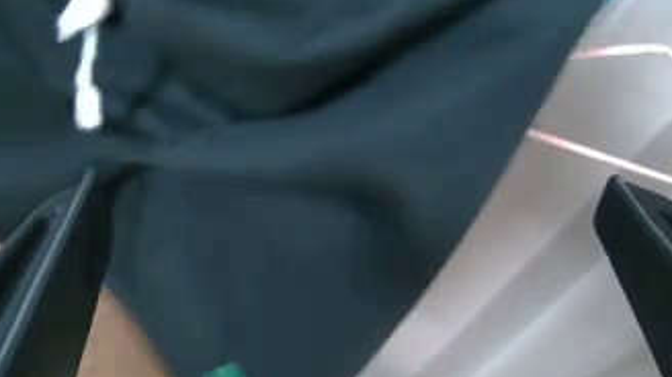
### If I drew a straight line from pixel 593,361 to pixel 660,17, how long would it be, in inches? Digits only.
16.9

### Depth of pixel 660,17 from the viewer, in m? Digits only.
0.656

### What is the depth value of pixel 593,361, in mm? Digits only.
843

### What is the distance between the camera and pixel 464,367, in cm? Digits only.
98.6

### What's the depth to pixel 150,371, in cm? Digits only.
120.8

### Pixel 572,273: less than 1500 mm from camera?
Yes

